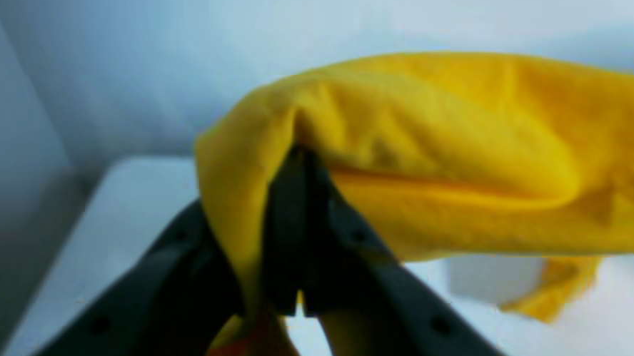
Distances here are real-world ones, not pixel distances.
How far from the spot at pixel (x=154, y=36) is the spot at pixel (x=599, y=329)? 64.2 centimeters
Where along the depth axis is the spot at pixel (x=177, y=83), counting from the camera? 57.8 centimeters
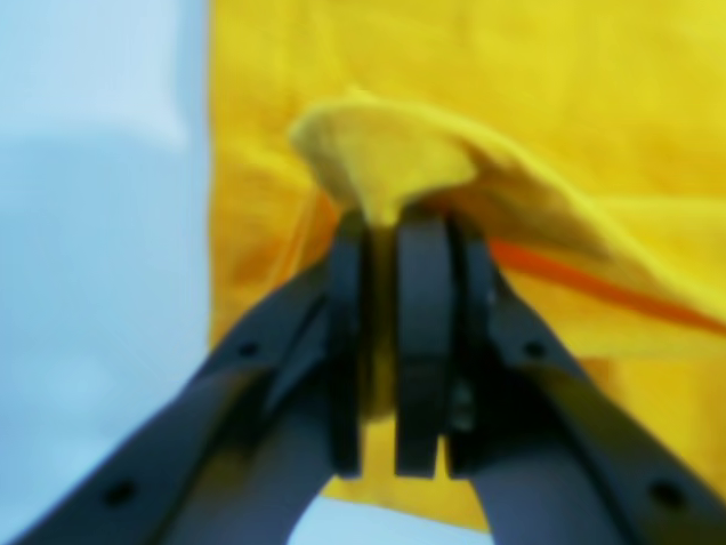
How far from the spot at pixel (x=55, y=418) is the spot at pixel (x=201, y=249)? 6.5 centimeters
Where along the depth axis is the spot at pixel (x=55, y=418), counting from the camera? 17.9 centimeters
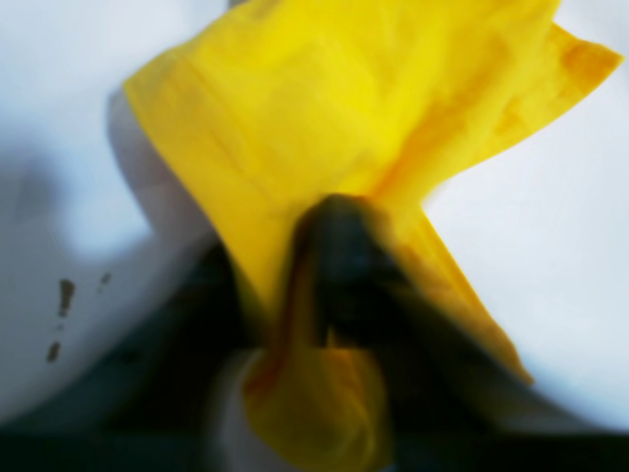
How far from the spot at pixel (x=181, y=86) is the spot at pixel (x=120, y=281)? 6.1 centimeters
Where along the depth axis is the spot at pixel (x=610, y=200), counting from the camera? 16.1 centimeters
